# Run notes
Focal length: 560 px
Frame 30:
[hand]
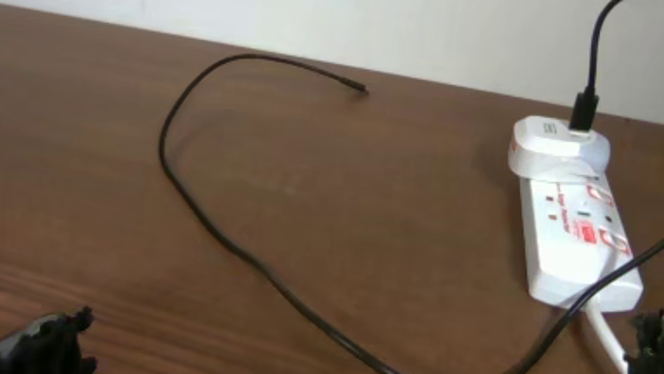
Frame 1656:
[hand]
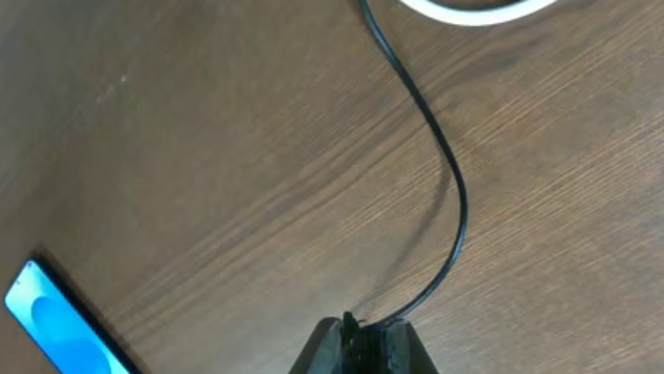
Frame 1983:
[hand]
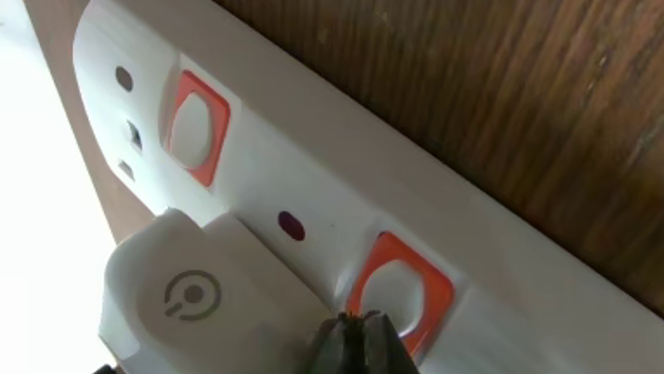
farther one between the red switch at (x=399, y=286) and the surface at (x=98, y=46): The surface at (x=98, y=46).
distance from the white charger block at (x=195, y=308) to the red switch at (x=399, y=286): 3.4 cm.
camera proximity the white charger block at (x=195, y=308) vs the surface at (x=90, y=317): The white charger block at (x=195, y=308).
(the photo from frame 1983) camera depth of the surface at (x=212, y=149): 11.5 cm.
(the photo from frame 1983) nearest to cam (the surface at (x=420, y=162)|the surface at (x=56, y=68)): The surface at (x=420, y=162).
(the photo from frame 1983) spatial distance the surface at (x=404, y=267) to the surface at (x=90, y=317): 37.9 cm.
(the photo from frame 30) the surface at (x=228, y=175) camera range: 42.9 cm.
